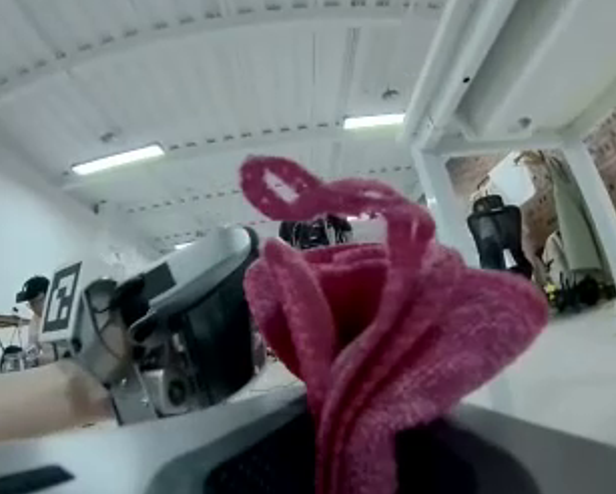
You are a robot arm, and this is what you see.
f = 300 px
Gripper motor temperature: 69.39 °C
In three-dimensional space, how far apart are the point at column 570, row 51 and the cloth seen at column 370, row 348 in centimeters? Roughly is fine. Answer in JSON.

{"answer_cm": 57}

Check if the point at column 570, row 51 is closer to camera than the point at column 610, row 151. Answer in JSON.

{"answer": true}

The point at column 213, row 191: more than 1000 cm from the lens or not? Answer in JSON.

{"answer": false}

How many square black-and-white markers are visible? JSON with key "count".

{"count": 1}

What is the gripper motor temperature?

The gripper motor temperature is 69.39 °C.

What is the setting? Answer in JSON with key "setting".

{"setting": "large indoor room with a white ceiling"}

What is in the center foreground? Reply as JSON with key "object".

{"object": "pink cloth"}

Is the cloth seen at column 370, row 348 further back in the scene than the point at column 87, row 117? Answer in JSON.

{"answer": false}

